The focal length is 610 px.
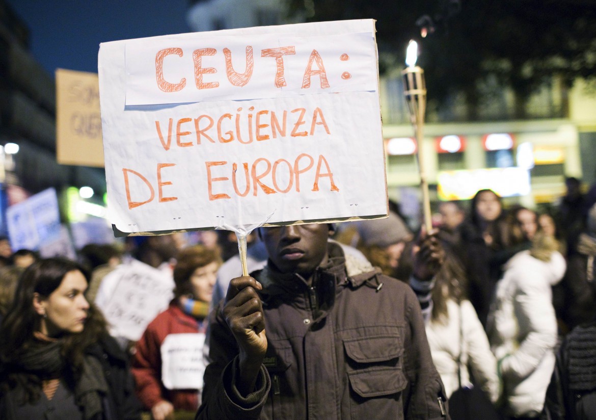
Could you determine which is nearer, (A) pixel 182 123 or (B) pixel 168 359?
(A) pixel 182 123

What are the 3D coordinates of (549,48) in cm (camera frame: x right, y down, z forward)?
(366, -235, 881)

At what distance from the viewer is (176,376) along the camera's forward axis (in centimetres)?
406

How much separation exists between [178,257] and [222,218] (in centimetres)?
252

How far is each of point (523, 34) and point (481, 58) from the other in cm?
97

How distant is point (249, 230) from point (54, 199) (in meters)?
5.59

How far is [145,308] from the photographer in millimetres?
5070

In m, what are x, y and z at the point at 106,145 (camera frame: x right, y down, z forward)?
(-0.71, -0.24, 2.25)

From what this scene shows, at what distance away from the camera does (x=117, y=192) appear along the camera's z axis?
7.33ft

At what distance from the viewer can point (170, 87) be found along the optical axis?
7.47 ft

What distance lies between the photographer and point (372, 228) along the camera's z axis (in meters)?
4.88

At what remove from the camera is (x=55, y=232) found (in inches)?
278

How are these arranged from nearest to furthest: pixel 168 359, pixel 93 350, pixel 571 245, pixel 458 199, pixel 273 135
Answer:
pixel 273 135, pixel 93 350, pixel 168 359, pixel 571 245, pixel 458 199

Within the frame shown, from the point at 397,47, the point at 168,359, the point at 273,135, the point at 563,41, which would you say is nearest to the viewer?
the point at 273,135

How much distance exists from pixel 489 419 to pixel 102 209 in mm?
39739

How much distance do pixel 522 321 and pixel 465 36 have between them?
5947mm

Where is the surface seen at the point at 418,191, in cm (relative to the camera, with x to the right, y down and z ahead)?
(579, -87, 2909)

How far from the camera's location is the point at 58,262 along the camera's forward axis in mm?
3482

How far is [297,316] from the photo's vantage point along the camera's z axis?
2281 mm

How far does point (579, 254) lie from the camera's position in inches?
201

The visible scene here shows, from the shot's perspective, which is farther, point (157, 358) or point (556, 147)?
point (556, 147)

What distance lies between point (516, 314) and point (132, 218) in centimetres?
298

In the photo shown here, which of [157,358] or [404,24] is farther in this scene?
[404,24]
